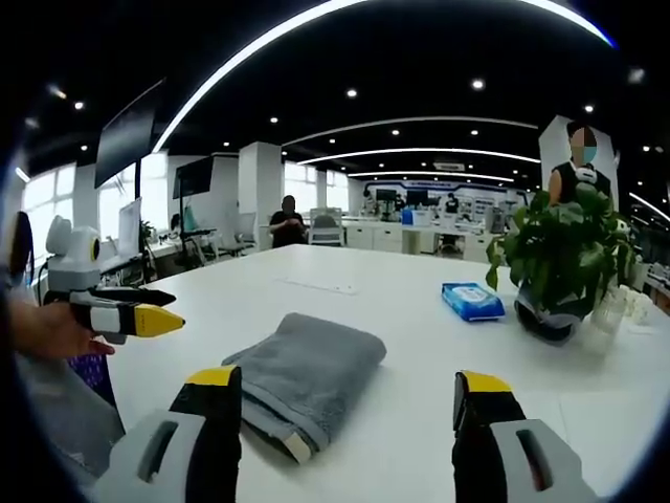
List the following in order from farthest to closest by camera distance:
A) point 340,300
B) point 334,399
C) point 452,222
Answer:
point 452,222 > point 340,300 > point 334,399

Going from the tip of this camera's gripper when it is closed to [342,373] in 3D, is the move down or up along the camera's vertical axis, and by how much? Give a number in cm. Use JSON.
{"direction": "down", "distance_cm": 6.9}

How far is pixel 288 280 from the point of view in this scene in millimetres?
691

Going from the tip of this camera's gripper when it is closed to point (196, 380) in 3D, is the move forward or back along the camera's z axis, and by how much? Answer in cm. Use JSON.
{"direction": "back", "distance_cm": 5.5}

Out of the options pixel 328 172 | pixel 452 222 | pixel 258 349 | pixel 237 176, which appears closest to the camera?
pixel 258 349

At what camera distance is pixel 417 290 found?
23.34 inches

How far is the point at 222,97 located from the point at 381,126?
3.042m

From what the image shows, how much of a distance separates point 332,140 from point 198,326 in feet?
17.125

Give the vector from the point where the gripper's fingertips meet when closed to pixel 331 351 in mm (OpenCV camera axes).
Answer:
(-29, 55, 149)

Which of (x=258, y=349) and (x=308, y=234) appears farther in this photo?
(x=308, y=234)

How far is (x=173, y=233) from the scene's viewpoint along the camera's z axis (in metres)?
2.323

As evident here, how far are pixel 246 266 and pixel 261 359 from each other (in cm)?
69.1

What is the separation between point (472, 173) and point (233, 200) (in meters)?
5.955

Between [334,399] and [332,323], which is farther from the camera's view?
[332,323]

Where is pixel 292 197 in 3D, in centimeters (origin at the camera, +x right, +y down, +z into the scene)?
(-75.4, -102.1, 302.3)

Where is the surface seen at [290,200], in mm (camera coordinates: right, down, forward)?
(-777, -967, 2999)

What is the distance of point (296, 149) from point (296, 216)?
2766 millimetres

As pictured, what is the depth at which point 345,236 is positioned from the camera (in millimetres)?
3013

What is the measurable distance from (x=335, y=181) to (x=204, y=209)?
10.826 feet

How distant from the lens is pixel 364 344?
0.927ft

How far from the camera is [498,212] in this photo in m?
2.546

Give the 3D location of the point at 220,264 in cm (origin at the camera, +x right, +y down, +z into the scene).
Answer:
(-58.0, -1.6, 91.5)

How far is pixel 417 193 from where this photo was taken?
5152mm

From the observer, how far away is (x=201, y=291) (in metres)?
0.580

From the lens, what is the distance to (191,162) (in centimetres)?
154.1

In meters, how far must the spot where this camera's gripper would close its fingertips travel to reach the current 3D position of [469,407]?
0.073

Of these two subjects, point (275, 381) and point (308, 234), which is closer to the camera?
point (275, 381)
